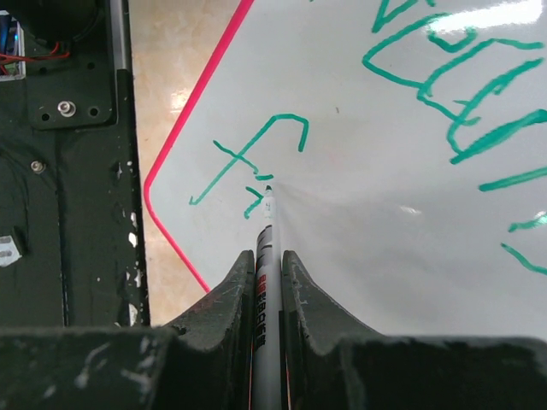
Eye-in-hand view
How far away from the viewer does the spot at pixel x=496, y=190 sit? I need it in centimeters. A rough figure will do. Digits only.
13

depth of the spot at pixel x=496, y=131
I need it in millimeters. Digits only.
128

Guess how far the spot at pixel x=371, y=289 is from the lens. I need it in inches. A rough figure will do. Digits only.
7

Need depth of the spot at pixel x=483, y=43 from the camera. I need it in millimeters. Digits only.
121

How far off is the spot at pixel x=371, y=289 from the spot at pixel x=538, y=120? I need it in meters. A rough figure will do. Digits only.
0.10

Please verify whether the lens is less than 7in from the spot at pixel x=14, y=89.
No

